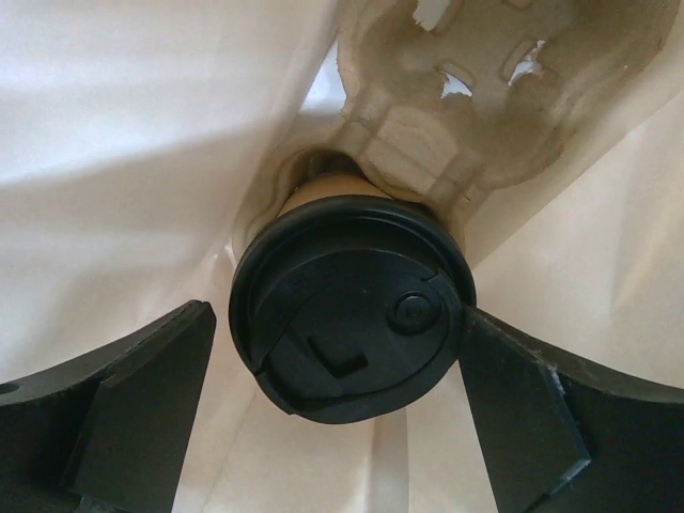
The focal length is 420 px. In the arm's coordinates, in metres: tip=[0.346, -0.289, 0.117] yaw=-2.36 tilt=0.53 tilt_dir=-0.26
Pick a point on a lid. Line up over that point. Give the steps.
Lid: at (353, 288)
Going straight down, the gripper lands at: (333, 310)
Error right in the image ≈ 0.009 m
Error up in the image ≈ 0.015 m
Image right, in the arm's axes = (cos(yaw), sin(yaw)) = (cos(-2.36), sin(-2.36)) = (-0.710, -0.704)
Image up, in the arm's axes = (-sin(yaw), cos(yaw)) = (0.704, -0.710)
Move = error right × image right + error up × image up = 0.009 × (-0.710, -0.704) + 0.015 × (0.704, -0.710) = (0.004, -0.017) m
Target = tip + move = (0.346, -0.289) + (0.004, -0.017) = (0.350, -0.306) m
Length of the move = √(0.004² + (-0.017)²) = 0.017 m
Lined up before the move (within 0.02 m)? 0.017 < 0.02, so yes
